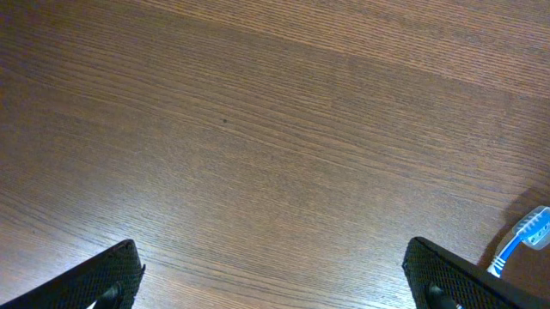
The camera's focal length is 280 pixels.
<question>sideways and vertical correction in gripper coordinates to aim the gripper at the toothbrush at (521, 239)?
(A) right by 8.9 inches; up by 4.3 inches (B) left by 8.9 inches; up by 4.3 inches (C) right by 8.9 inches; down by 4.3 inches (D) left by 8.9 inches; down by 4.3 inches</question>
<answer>C</answer>
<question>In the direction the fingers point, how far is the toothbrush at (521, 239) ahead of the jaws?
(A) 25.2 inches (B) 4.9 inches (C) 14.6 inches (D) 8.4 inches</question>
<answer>B</answer>
